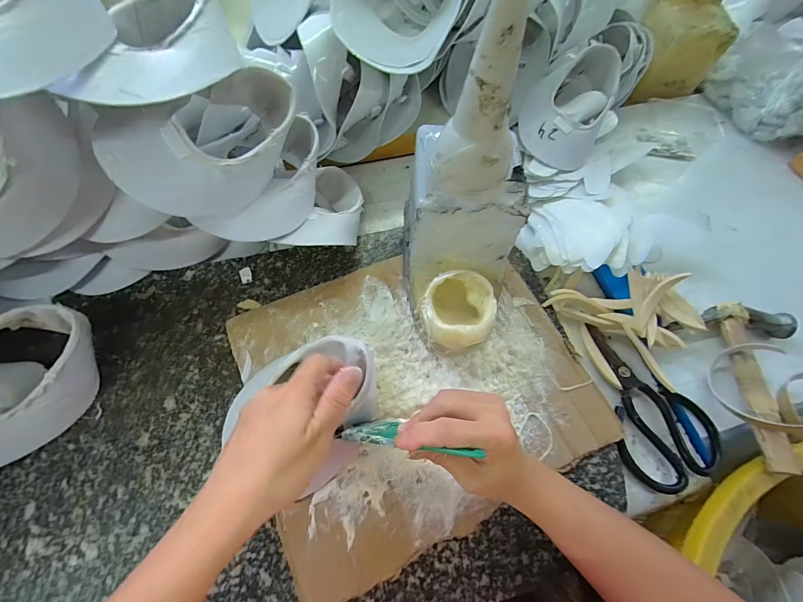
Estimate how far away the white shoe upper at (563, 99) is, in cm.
46.8
